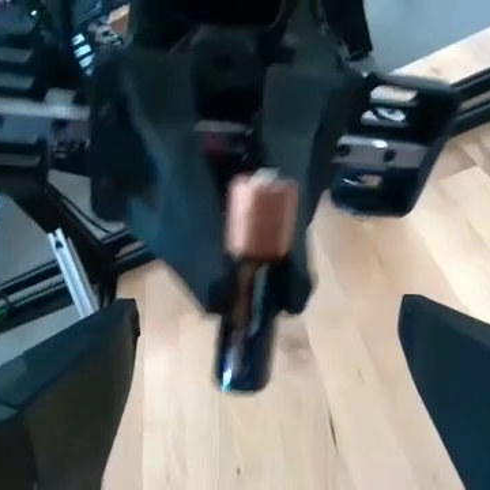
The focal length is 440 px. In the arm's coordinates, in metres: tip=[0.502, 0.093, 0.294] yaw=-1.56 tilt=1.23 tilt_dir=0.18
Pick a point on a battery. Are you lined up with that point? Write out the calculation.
Battery: pixel (256, 272)
Spot straight below the gripper: (272, 319)
Gap right in the picture: about 0.004 m
Gap up in the picture: about -0.002 m
Picture right, in the arm's axes = (cos(yaw), sin(yaw)) = (cos(-1.56), sin(-1.56)) = (0.011, -1.000)
Picture up, in the arm's axes = (-sin(yaw), cos(yaw)) = (1.000, 0.011)
Move = gap right * picture right + gap up * picture up = 0.004 * (0.011, -1.000) + (-0.002) * (1.000, 0.011) = (-0.002, -0.004) m
New position = tip + move = (0.502, 0.093) + (-0.002, -0.004) = (0.500, 0.089) m
Length of the move = sqrt((-0.002)^2 + (-0.004)^2) = 0.004 m
Lined up (within 0.02 m)? 0.004 < 0.02, so yes
